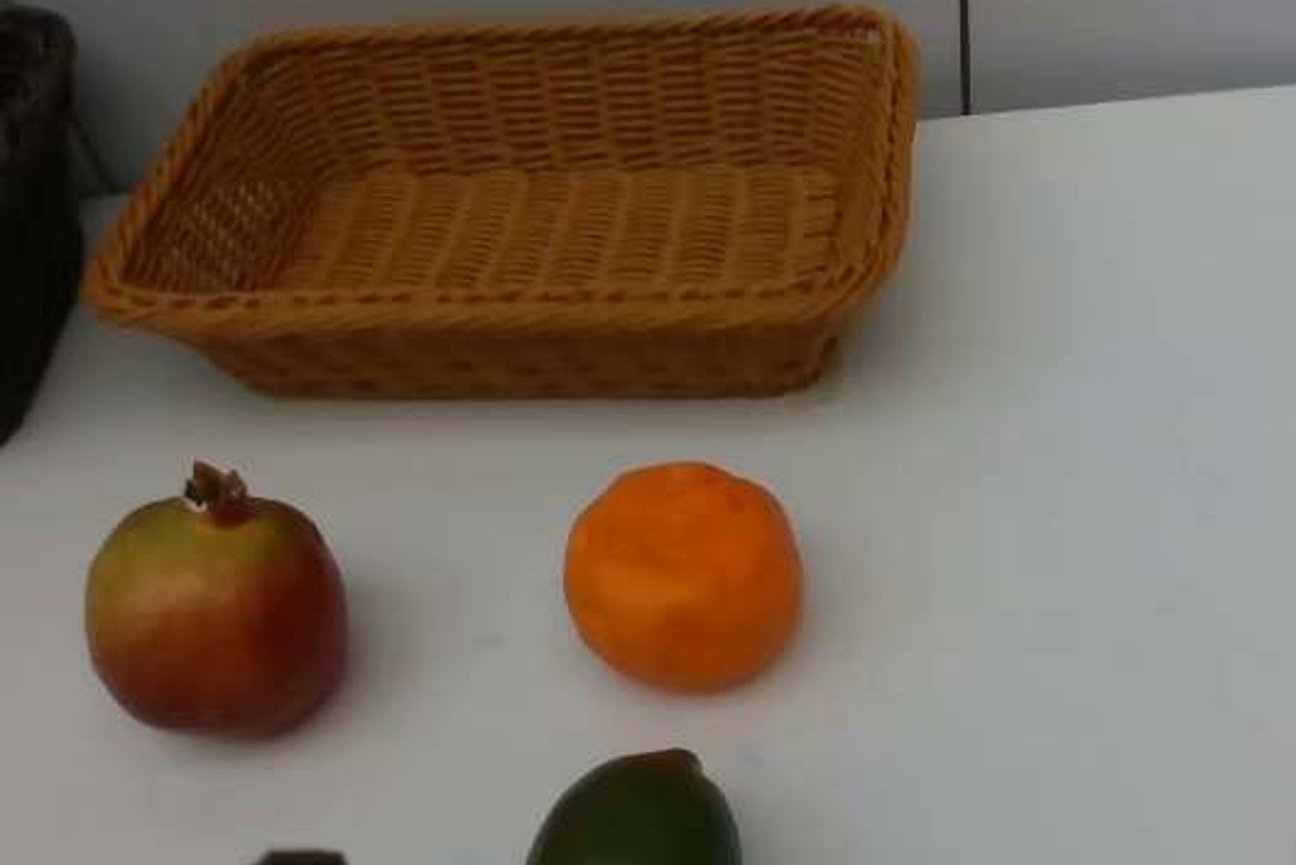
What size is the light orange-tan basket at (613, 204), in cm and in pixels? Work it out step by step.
Actual size ~ 29.9 cm
Edge pixels: (113, 229), (906, 196)
Apparent size = sqrt((906 - 113)**2 + (229 - 196)**2) = 794 px
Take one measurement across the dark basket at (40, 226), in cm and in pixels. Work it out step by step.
Actual size ~ 16.0 cm
Edge pixels: (41, 13), (41, 378)
Apparent size = 378 - 13 = 365 px
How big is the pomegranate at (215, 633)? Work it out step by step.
Actual size ~ 8.0 cm
Edge pixels: (215, 471), (215, 736)
Apparent size = 736 - 471 = 265 px
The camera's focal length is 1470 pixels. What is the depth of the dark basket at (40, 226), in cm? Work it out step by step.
Depth = focal length * actual size / apparent size = 1470 * 16.0 / 365 = 64.4 cm
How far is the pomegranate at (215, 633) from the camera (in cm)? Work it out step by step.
Depth = focal length * actual size / apparent size = 1470 * 8.0 / 265 = 44.4 cm
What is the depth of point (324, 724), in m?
0.47
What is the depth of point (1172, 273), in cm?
58.0
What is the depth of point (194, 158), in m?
0.60
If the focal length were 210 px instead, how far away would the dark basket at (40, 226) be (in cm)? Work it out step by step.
Depth = focal length * actual size / apparent size = 210 * 16.0 / 365 = 9.2 cm
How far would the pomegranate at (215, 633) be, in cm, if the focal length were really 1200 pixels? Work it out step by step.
Depth = focal length * actual size / apparent size = 1200 * 8.0 / 265 = 36.2 cm
